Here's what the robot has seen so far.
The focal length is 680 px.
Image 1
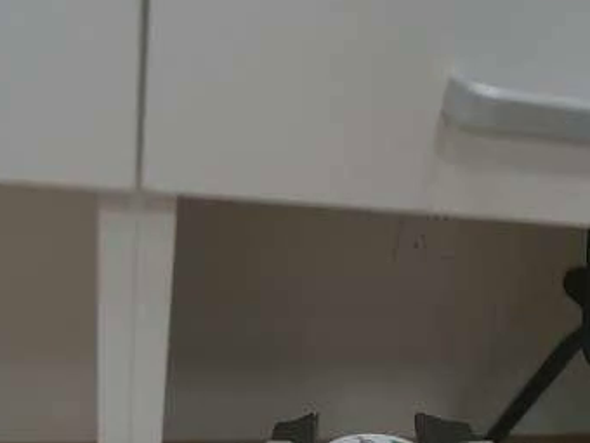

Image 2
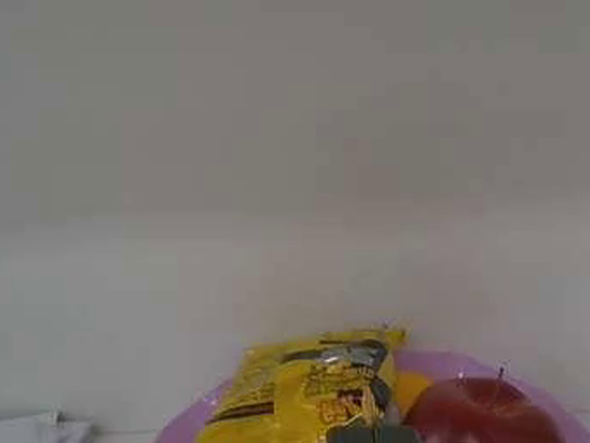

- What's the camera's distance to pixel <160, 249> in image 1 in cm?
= 34.7
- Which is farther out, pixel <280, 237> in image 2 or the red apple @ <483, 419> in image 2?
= pixel <280, 237> in image 2
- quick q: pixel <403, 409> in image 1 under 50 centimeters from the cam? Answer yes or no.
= No.
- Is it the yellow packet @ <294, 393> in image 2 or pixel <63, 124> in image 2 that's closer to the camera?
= yellow packet @ <294, 393> in image 2
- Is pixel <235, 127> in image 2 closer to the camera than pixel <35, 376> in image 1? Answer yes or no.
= Yes.
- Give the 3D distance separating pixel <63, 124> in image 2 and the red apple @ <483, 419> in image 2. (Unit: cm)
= 26.8
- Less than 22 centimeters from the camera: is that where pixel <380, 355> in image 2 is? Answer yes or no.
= No.
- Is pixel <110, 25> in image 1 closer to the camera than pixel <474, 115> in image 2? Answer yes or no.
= Yes.
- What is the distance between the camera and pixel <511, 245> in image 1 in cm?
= 97.1
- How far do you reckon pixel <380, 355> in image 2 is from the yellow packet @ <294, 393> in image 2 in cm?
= 5.1
